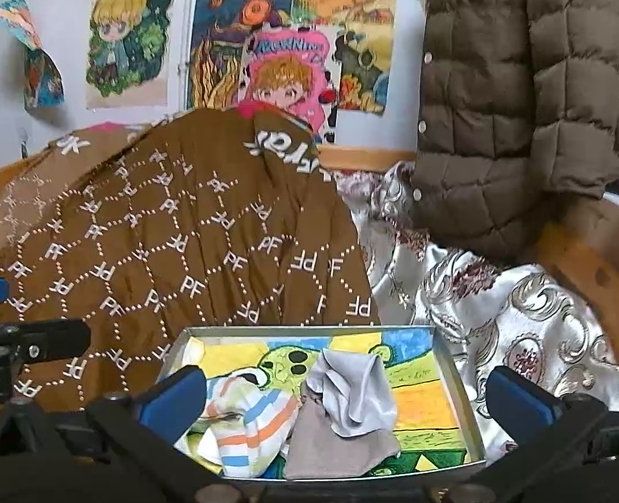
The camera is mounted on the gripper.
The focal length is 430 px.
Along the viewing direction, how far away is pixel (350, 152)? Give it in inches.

39.1 inches

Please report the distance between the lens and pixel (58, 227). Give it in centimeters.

59.1 centimeters

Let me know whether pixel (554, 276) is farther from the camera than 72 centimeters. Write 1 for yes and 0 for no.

0

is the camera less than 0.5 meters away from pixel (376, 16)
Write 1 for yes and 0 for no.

0

